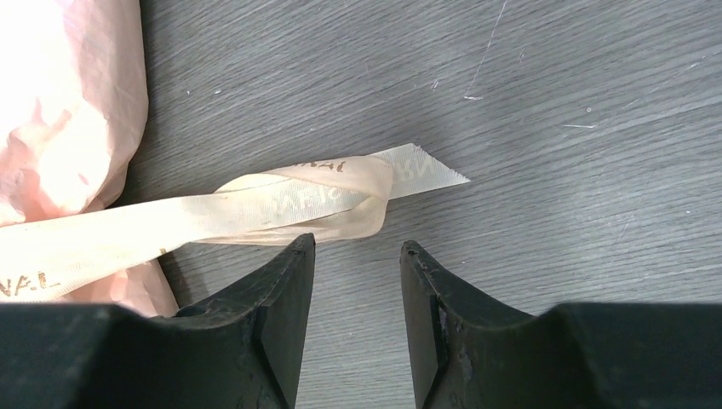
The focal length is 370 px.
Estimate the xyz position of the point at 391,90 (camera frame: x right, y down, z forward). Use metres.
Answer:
(0.014, -0.057, 0.184)

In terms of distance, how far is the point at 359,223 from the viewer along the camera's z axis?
191mm

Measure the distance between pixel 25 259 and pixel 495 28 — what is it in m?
0.25

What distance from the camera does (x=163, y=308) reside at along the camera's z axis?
0.720 ft

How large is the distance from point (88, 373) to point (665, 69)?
7.86 inches

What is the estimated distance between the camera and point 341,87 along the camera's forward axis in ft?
0.63

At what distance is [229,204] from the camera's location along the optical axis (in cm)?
19.9

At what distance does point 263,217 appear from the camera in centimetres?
19.7

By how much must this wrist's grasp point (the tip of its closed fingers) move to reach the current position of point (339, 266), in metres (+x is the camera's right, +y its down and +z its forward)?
(-0.010, 0.017, 0.054)

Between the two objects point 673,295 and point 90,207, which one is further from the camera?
point 90,207

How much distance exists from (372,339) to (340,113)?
0.404 feet

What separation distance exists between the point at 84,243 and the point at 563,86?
24.4 centimetres

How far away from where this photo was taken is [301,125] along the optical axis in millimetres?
201

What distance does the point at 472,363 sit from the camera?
2.15 inches

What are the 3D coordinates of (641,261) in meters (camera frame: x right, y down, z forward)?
(0.121, 0.024, 0.158)

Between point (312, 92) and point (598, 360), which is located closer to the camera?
point (598, 360)

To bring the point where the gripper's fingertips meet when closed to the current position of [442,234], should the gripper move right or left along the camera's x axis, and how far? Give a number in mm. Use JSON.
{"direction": "right", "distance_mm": 43}

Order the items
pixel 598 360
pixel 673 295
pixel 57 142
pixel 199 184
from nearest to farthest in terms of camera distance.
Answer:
pixel 598 360
pixel 673 295
pixel 57 142
pixel 199 184

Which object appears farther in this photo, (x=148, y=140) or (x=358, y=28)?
(x=148, y=140)

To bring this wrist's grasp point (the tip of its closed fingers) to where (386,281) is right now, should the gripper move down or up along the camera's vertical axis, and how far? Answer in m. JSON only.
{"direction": "down", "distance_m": 0.023}

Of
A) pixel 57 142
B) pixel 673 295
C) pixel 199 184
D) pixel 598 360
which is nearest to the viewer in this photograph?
pixel 598 360

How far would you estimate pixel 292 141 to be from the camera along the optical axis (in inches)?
8.03

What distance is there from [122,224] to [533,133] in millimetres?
208

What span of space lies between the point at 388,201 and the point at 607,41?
0.12 meters

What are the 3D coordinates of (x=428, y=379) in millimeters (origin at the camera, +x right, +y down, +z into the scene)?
(15, 40, 85)

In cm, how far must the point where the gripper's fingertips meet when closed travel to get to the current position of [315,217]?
4.9

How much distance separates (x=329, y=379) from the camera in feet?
0.70
